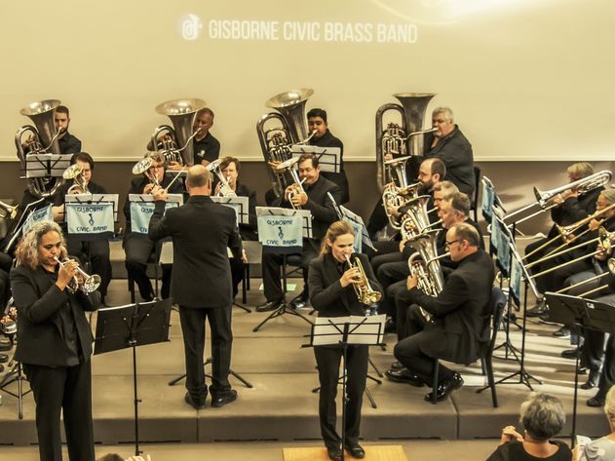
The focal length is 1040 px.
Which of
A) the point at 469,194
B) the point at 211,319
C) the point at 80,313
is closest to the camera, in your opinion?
the point at 80,313

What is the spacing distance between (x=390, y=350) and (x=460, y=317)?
176 centimetres

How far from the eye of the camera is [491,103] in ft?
41.1

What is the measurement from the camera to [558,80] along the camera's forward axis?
41.2 ft

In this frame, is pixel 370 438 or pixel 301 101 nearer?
pixel 370 438

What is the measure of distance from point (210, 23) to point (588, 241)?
5.22 meters

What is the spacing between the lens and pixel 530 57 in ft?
41.0

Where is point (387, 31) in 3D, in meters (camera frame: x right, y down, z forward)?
(0.93, -2.33, 12.23)

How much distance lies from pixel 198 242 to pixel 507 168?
6190 mm

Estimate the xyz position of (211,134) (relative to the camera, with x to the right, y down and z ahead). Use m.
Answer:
(-1.10, -1.09, 11.79)

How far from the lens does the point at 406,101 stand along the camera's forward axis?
1157 cm

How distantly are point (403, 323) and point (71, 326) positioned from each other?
10.8 feet

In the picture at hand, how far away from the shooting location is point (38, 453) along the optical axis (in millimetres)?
7540

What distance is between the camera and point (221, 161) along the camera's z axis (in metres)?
10.3

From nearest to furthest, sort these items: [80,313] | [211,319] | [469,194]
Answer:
[80,313] < [211,319] < [469,194]

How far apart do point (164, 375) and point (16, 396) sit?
1210 millimetres

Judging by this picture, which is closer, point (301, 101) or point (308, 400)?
point (308, 400)

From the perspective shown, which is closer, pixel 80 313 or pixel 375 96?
pixel 80 313

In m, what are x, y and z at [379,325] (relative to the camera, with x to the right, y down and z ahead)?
(0.44, 0.58, 6.39)

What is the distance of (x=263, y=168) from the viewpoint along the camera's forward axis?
40.8ft

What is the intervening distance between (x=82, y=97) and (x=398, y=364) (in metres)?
5.50

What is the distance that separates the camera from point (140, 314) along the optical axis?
6647mm

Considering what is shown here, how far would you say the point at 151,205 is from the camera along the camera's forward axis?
31.2ft
